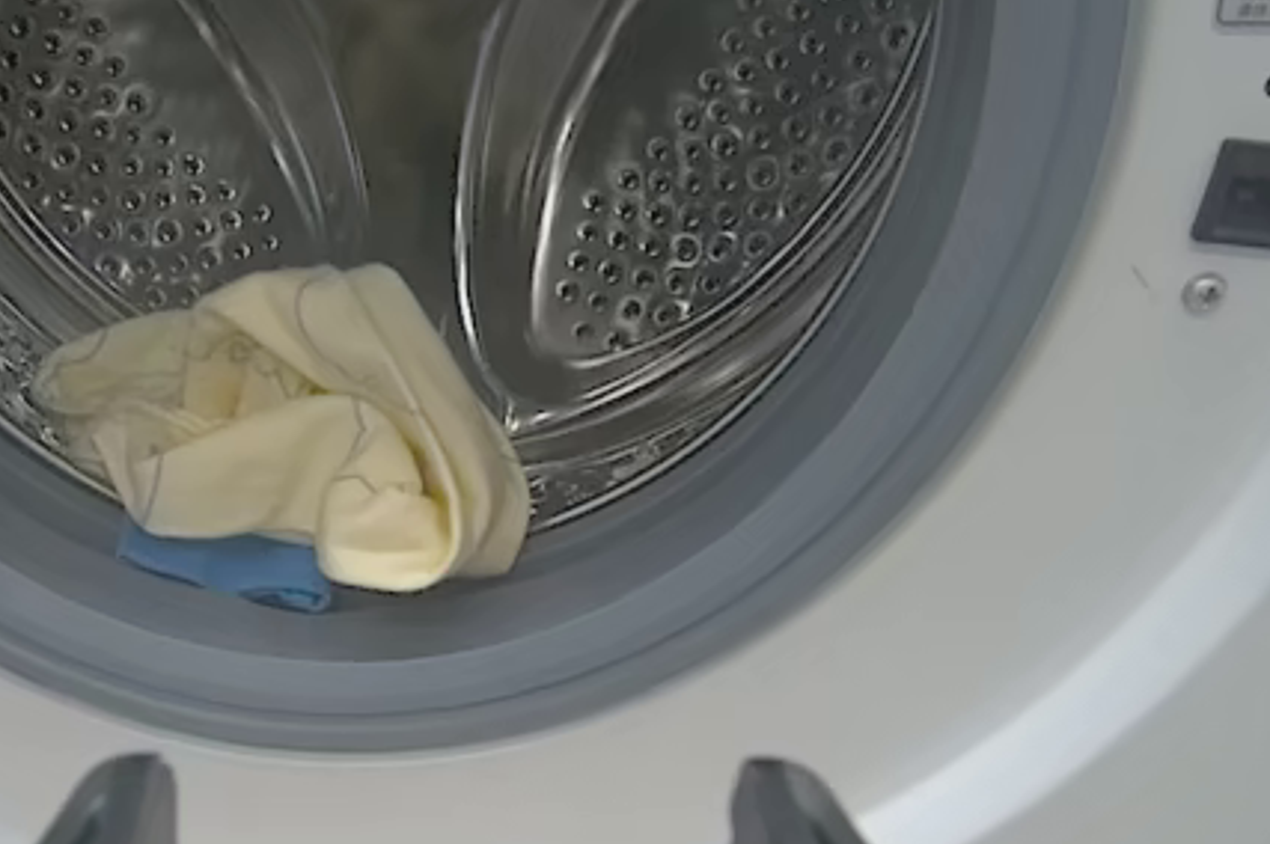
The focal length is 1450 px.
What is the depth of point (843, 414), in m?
0.33
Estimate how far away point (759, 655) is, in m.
0.37
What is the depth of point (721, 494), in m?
0.35
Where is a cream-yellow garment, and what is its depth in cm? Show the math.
Location: (272, 408)
Endpoints: (131, 513), (469, 388)
Span in pixels = √((469 − 131)² + (513 − 388)²) = 360 px
True span ≈ 10.1 cm
Depth = focal length × true span / span in pixels = 1450 × 10.1 / 360 = 40.7 cm
